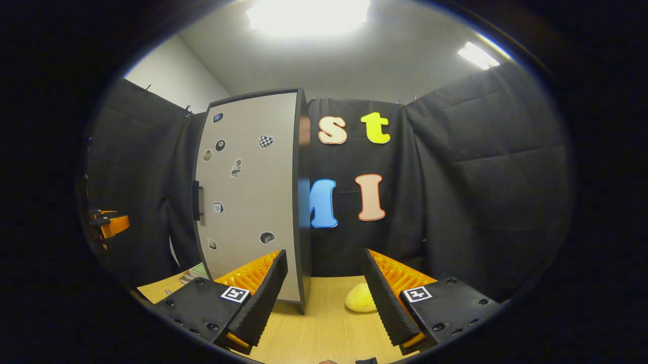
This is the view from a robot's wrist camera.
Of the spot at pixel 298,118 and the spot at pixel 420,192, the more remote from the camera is the spot at pixel 420,192.
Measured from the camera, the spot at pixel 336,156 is 1.024 meters away.
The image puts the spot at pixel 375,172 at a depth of 1.004 meters.
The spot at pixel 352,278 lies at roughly 0.752 meters from the camera.
